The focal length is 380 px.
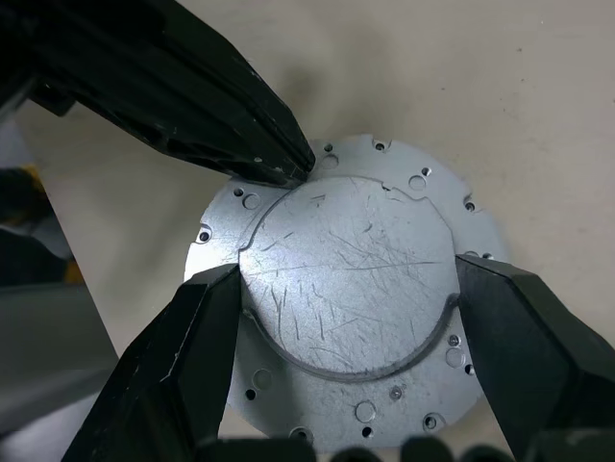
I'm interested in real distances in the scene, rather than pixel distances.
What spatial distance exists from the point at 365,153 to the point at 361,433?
74 millimetres

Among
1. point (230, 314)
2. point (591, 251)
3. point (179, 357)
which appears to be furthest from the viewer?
point (591, 251)

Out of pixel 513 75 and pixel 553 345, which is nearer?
pixel 553 345

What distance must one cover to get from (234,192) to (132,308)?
0.223ft

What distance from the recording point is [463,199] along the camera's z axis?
107mm

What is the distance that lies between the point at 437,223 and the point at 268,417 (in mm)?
67

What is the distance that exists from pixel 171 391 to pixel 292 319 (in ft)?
0.135

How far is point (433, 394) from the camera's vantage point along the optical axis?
9.2 centimetres

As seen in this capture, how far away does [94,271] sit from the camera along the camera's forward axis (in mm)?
147

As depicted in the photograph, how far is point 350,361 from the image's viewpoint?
9.4 cm

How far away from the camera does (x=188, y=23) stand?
0.085 meters

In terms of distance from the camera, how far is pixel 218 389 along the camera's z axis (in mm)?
80

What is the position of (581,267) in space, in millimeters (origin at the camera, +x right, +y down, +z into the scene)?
(100, 13, 134)

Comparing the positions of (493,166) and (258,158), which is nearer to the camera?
(258,158)

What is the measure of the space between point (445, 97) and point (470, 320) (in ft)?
0.321

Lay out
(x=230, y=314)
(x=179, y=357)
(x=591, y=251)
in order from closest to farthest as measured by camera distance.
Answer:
(x=179, y=357) < (x=230, y=314) < (x=591, y=251)

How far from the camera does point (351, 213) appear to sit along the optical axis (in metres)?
0.103

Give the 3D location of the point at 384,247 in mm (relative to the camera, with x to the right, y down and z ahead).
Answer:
(22, 5, 100)

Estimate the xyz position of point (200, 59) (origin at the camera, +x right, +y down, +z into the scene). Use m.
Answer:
(-0.023, -0.038, 0.084)

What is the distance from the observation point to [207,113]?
0.087 m

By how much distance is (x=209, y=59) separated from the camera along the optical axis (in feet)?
0.279

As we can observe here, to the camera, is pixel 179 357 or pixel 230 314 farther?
pixel 230 314

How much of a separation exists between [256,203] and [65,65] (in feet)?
0.180
